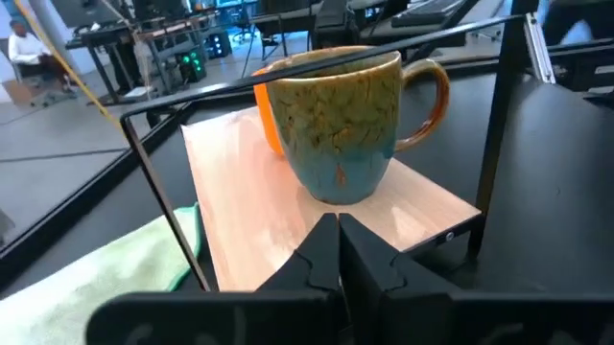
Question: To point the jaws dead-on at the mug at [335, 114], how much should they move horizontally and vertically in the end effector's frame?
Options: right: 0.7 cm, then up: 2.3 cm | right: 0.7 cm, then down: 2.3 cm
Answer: right: 0.7 cm, then up: 2.3 cm

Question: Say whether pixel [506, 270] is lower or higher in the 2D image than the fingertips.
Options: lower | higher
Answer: lower

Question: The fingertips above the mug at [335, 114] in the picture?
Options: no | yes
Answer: no

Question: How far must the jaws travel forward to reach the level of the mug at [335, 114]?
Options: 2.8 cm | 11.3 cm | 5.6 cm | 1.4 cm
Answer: 11.3 cm

